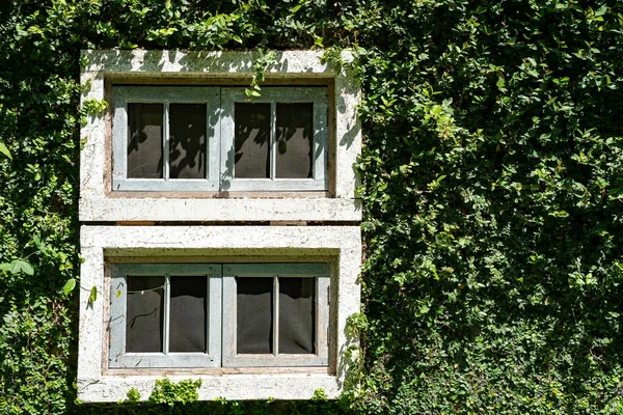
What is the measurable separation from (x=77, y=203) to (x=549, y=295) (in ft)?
9.93

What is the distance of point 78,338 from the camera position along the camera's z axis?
373 centimetres

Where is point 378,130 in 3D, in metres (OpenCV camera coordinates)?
(0.42, -0.49, 3.80)

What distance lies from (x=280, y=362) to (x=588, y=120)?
2.49 m

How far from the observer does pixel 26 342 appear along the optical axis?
147 inches

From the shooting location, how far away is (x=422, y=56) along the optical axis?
149 inches

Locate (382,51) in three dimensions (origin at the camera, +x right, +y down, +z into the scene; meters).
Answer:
(0.45, -0.99, 3.83)

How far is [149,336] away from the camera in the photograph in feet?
12.7

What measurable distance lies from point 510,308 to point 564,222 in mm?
642

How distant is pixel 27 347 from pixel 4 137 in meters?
1.29

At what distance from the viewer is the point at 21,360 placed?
371cm

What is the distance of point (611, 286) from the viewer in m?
3.83

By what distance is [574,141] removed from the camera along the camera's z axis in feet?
12.6

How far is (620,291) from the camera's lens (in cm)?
385

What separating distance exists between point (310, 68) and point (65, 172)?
166 centimetres

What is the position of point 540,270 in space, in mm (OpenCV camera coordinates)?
(1455, 399, 3846)

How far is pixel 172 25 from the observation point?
3.72m

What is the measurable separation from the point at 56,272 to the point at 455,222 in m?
2.50
